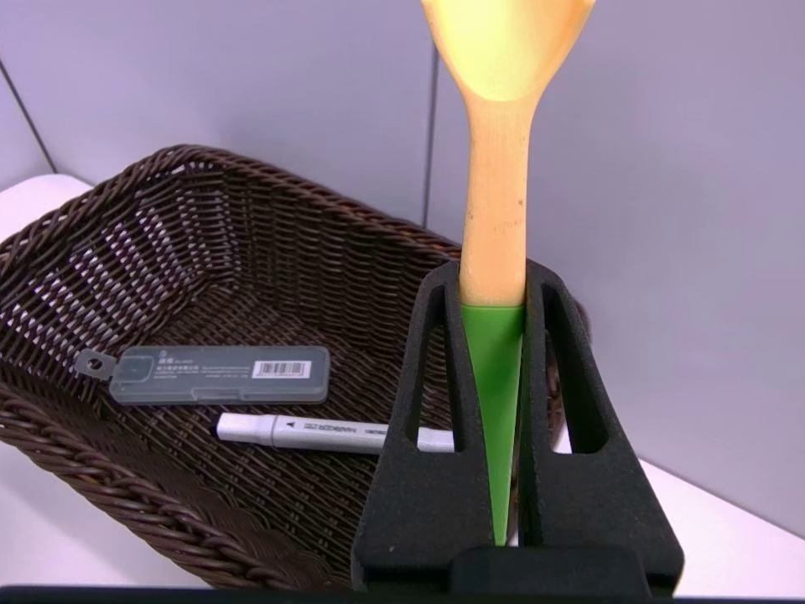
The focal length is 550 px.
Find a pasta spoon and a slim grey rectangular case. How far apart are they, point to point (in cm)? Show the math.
Pasta spoon: pixel (495, 210), depth ≈ 9.9 cm
Slim grey rectangular case: pixel (220, 374), depth ≈ 32.5 cm
Gap across the image ≈ 15.2 cm
Depth gap = 32.5 − 9.9 = 22.6 cm
Straight-line distance = √(gap across the image² + depth gap²) = √(15.2² + 22.6²) = 27.2 cm
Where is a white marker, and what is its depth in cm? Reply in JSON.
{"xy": [316, 434], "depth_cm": 31.1}
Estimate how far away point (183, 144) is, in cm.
38.8
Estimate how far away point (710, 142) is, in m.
0.21
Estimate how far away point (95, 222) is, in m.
0.32
